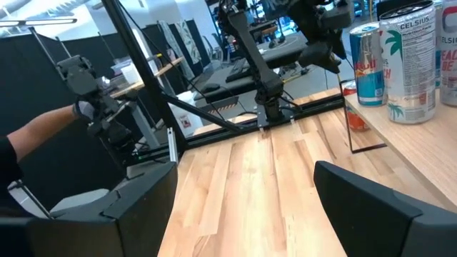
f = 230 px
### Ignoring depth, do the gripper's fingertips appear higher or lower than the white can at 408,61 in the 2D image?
In the 2D image, the gripper's fingertips appear lower than the white can at 408,61.

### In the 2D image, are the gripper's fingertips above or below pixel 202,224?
The gripper's fingertips appear above pixel 202,224 in the 2D image.

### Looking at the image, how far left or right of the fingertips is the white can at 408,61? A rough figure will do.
Looks like 221 mm right.

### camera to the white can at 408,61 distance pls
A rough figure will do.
It's about 291 mm away.

